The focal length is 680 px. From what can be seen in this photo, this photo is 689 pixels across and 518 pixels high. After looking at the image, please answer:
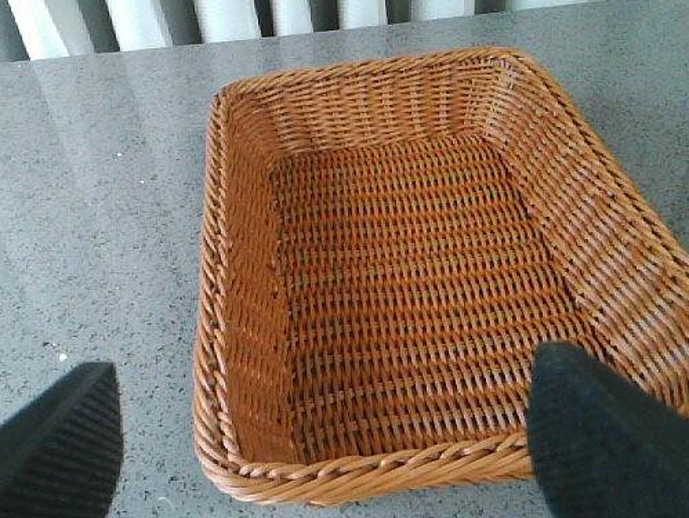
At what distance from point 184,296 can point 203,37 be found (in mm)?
384

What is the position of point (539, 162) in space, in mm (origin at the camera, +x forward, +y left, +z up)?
(451, -130, 65)

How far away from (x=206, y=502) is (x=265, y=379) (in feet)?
0.204

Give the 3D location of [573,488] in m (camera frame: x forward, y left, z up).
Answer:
(0.094, -0.031, -0.031)

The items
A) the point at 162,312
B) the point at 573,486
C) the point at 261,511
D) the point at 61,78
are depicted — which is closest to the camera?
the point at 573,486

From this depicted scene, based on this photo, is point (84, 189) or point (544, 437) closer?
point (544, 437)

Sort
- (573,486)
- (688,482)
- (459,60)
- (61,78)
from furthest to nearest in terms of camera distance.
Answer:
(61,78) > (459,60) > (573,486) > (688,482)

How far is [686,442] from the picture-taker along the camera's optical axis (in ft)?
0.253

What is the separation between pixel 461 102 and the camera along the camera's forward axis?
1.694 ft

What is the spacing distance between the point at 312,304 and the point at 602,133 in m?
0.289

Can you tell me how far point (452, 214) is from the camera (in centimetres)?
45.2

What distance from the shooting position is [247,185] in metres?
0.444

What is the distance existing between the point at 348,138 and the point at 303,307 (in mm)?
170

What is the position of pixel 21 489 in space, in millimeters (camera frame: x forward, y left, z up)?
(76, 35, -25)

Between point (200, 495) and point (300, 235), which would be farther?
point (300, 235)

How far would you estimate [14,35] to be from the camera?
0.711m

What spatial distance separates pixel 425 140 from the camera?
0.518 meters

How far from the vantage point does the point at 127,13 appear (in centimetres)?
67.2

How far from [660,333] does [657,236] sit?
5.0 centimetres

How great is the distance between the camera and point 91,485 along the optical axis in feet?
0.312

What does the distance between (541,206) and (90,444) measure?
15.11 inches

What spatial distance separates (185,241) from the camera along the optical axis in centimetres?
46.7

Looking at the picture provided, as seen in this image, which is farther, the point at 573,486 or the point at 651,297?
the point at 651,297
